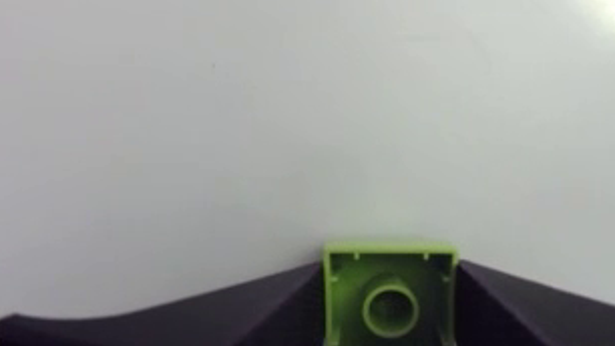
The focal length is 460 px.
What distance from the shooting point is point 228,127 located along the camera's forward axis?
13.2 centimetres

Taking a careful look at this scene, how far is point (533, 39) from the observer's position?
12.8 centimetres

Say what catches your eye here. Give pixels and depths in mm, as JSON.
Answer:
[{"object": "lime green brick", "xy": [390, 306], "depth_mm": 104}]

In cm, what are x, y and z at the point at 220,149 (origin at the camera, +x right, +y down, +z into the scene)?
(-2.6, -0.7, 13.2)

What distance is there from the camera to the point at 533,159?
4.99 inches

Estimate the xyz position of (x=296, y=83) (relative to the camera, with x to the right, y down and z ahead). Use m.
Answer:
(-0.004, -0.026, 0.131)

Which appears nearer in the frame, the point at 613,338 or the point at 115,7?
the point at 613,338

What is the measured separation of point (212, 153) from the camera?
0.132m

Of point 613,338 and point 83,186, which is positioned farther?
point 83,186

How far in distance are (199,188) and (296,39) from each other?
0.171 feet

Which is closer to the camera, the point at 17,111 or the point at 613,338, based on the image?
the point at 613,338

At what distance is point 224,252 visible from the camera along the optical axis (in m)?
0.131

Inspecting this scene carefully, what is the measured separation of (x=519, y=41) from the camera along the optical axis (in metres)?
0.128

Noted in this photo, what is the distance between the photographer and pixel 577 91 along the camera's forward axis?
126 millimetres

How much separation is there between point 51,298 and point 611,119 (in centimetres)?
19.7

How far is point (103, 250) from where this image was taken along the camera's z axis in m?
0.133

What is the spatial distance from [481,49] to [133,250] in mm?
123

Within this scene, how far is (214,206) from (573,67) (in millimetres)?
121
